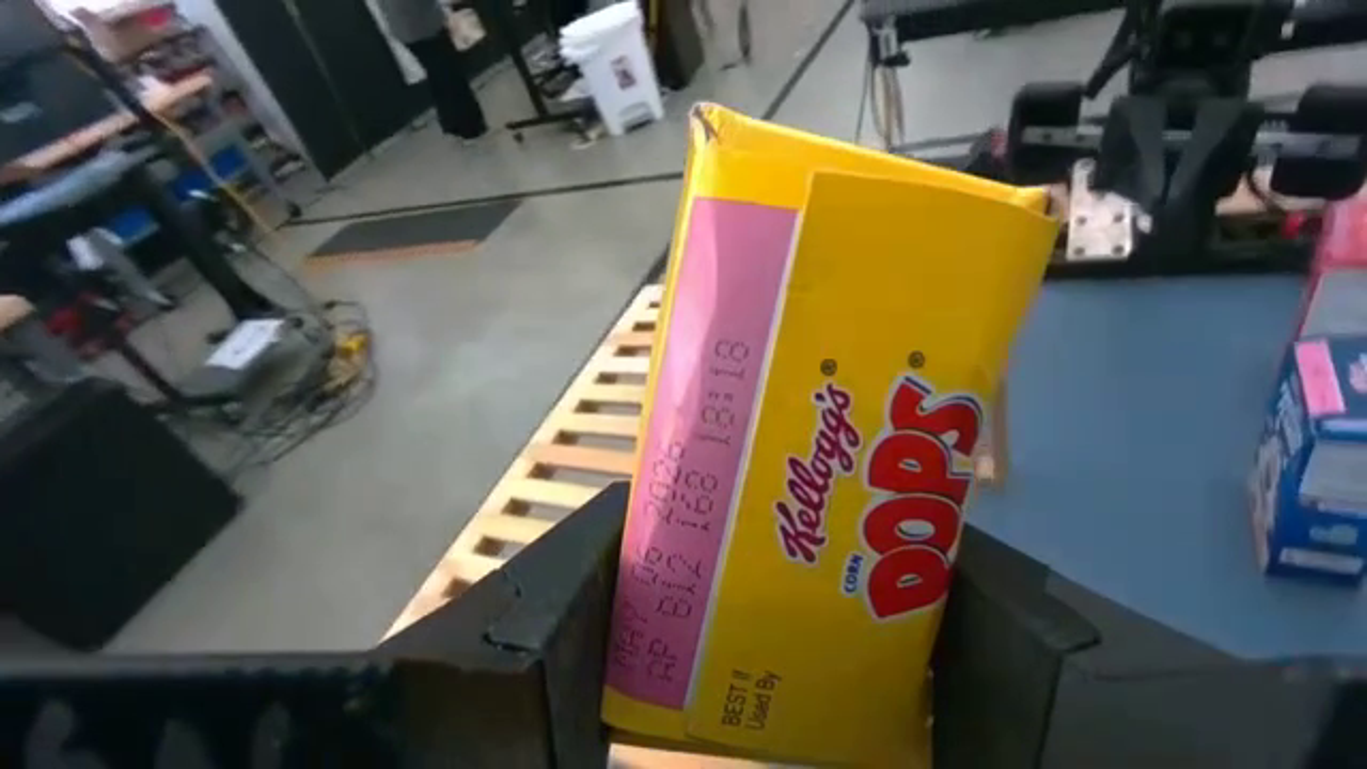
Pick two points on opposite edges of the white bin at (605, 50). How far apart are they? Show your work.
Actual size ≈ 36.6 cm
Edges: (586, 82), (649, 56)
Apparent size = √((649 − 586)² + (82 − 56)²) = 68 px
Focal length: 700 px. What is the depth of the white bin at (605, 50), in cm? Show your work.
Distance = focal length × actual size / apparent size = 700 × 36.6 / 68 = 376.8 cm
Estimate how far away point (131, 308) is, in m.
3.672
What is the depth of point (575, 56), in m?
3.602
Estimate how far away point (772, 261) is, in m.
0.073
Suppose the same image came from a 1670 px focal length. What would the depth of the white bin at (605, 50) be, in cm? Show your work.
Distance = focal length × actual size / apparent size = 1670 × 36.6 / 68 = 898.9 cm
